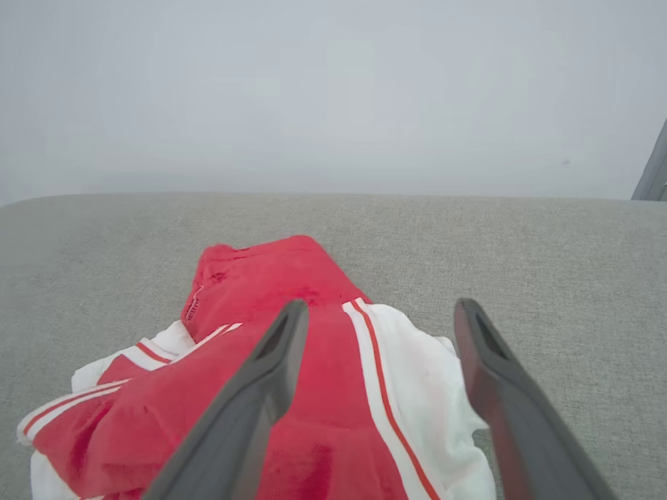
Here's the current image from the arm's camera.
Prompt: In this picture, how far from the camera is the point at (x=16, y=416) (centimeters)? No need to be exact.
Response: roughly 30 centimeters

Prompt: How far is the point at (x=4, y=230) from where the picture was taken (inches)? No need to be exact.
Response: roughly 21 inches

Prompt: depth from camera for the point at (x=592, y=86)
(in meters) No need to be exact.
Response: roughly 0.40 meters

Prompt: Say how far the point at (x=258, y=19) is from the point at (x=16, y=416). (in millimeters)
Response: roughly 458 millimeters

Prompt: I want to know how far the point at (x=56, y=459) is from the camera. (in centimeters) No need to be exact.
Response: roughly 20 centimeters

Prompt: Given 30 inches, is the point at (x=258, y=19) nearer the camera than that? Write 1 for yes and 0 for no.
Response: 1

